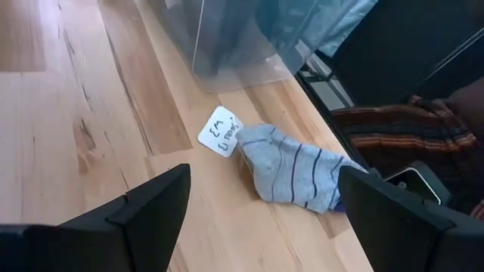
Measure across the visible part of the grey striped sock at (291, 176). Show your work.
Physical size: about 6.7 cm
Opposite edges: (281, 202), (306, 143)
Apparent size = sqrt((306 - 281)^2 + (202 - 143)^2) = 64 px
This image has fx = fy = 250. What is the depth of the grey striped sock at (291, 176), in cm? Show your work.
Depth = focal length * physical size / apparent size = 250 * 6.7 / 64 = 26.2 cm
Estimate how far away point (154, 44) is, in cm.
29.5
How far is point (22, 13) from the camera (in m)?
0.245
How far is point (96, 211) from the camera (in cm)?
6.4
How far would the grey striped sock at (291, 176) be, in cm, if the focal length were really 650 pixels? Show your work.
Depth = focal length * physical size / apparent size = 650 * 6.7 / 64 = 68.0 cm
